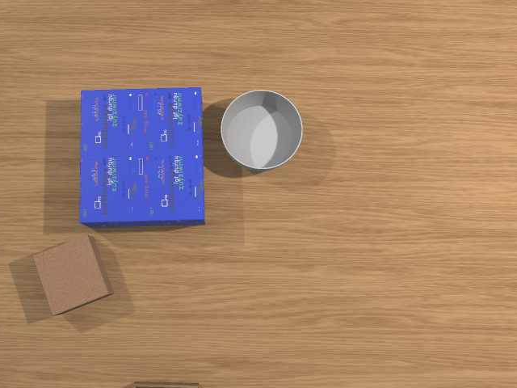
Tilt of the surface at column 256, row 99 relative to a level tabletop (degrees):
79
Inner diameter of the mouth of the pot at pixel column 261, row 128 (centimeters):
11.7
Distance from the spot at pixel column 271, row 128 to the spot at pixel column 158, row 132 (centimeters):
18.1
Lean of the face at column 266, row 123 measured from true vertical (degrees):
90
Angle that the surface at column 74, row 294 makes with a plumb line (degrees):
90
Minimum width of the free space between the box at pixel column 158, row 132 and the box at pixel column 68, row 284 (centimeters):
1.4
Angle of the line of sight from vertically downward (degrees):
10
